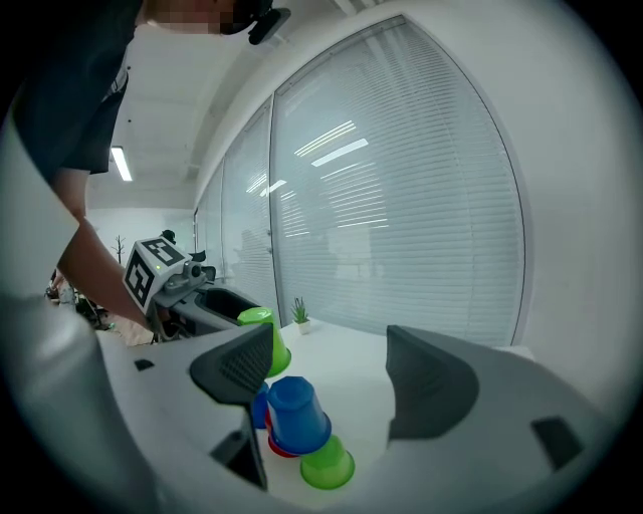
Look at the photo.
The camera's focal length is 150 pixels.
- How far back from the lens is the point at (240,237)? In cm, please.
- 114.3 cm
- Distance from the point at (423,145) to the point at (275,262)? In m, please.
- 0.862 m
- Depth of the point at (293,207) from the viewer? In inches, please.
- 29.2 in
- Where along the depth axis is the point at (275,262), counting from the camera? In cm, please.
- 84.7 cm
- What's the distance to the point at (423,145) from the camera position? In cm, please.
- 37.7 cm
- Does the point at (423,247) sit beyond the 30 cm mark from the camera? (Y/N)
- Y
